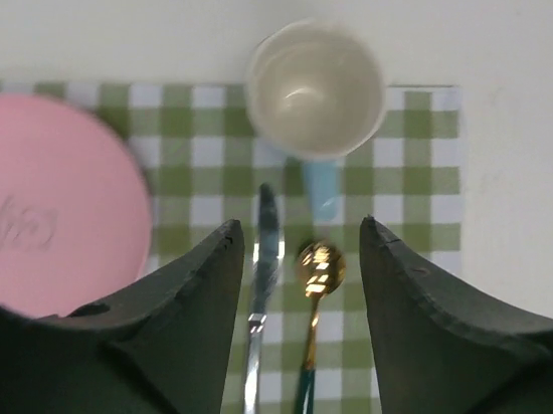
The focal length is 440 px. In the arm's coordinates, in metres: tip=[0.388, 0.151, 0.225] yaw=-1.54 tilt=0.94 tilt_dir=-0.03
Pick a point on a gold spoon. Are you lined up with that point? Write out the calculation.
Gold spoon: pixel (322, 267)
Going straight down, the gripper lands at: (283, 208)
Offset right in the picture ≈ 0.030 m
Offset up in the picture ≈ -0.046 m
Picture right, in the arm's axes = (cos(yaw), sin(yaw)) = (cos(-1.54), sin(-1.54)) = (0.031, -1.000)
Picture up, in the arm's axes = (-sin(yaw), cos(yaw)) = (1.000, 0.031)
Move = offset right × picture right + offset up × picture up = 0.030 × (0.031, -1.000) + (-0.046) × (1.000, 0.031) = (-0.045, -0.031) m
Goal = tip + move = (0.388, 0.151) + (-0.045, -0.031) = (0.343, 0.120) m
Distance to move = √((-0.045)² + (-0.031)²) = 0.055 m
Lined up (within 0.02 m)? 0.055 ≥ 0.02, so no
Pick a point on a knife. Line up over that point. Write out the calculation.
Knife: pixel (268, 252)
Going straight down, the gripper lands at: (283, 208)
Offset right in the picture ≈ -0.011 m
Offset up in the picture ≈ -0.035 m
Picture right, in the arm's axes = (cos(yaw), sin(yaw)) = (cos(-1.54), sin(-1.54)) = (0.031, -1.000)
Picture up, in the arm's axes = (-sin(yaw), cos(yaw)) = (1.000, 0.031)
Move = offset right × picture right + offset up × picture up = -0.011 × (0.031, -1.000) + (-0.035) × (1.000, 0.031) = (-0.035, 0.010) m
Goal = tip + move = (0.388, 0.151) + (-0.035, 0.010) = (0.353, 0.161) m
Distance to move = √((-0.035)² + 0.010²) = 0.036 m
Lined up before the move (within 0.02 m)? 0.036 ≥ 0.02, so no
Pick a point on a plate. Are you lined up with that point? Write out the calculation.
Plate: pixel (16, 212)
Going straight down, the gripper lands at: (283, 208)
Offset right in the picture ≈ -0.201 m
Offset up in the picture ≈ -0.003 m
Picture right, in the arm's axes = (cos(yaw), sin(yaw)) = (cos(-1.54), sin(-1.54)) = (0.031, -1.000)
Picture up, in the arm's axes = (-sin(yaw), cos(yaw)) = (1.000, 0.031)
Move = offset right × picture right + offset up × picture up = -0.201 × (0.031, -1.000) + (-0.003) × (1.000, 0.031) = (-0.009, 0.201) m
Goal = tip + move = (0.388, 0.151) + (-0.009, 0.201) = (0.379, 0.352) m
Distance to move = √((-0.009)² + 0.201²) = 0.201 m
Lined up (within 0.02 m)? 0.201 ≥ 0.02, so no
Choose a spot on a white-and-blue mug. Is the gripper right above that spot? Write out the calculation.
White-and-blue mug: pixel (316, 87)
Going straight down, the gripper lands at: (283, 208)
Offset right in the picture ≈ 0.026 m
Offset up in the picture ≈ 0.095 m
Picture right, in the arm's axes = (cos(yaw), sin(yaw)) = (cos(-1.54), sin(-1.54)) = (0.031, -1.000)
Picture up, in the arm's axes = (-sin(yaw), cos(yaw)) = (1.000, 0.031)
Move = offset right × picture right + offset up × picture up = 0.026 × (0.031, -1.000) + 0.095 × (1.000, 0.031) = (0.096, -0.023) m
Goal = tip + move = (0.388, 0.151) + (0.096, -0.023) = (0.484, 0.128) m
Distance to move = √(0.096² + (-0.023)²) = 0.099 m
Lined up (within 0.02 m)? 0.099 ≥ 0.02, so no
